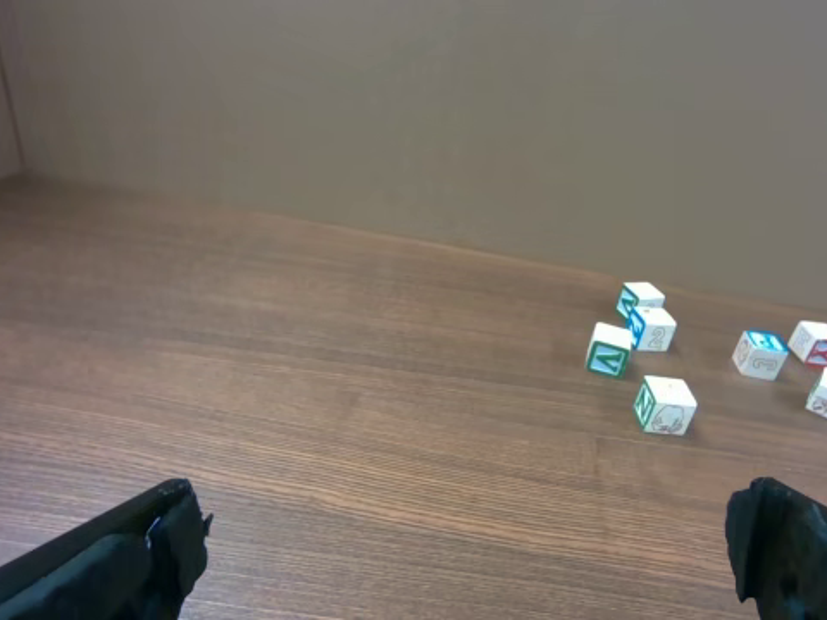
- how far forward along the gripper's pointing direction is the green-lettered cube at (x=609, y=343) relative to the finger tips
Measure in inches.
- Close to 12.2 inches.
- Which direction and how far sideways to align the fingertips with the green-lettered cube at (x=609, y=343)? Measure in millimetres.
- Estimate: 103 millimetres to the right.
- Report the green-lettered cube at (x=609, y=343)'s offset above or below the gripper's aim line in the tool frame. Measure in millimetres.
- Shift 142 millimetres down.
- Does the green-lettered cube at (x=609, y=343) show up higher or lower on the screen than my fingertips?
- The green-lettered cube at (x=609, y=343) is higher in the photo.
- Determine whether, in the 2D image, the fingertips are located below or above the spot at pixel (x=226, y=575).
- In the 2D image, the fingertips are above the spot at pixel (x=226, y=575).
